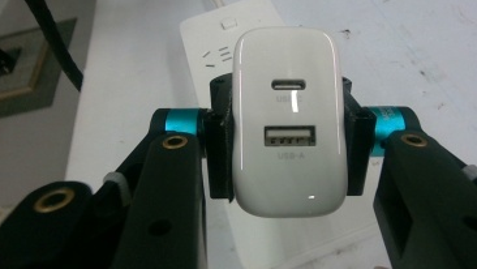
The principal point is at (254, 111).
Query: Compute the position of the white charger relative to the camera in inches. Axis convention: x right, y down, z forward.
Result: 0.4, 0.4, 3.3
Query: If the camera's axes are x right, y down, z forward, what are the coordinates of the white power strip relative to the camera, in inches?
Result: -1.5, -2.8, 9.7
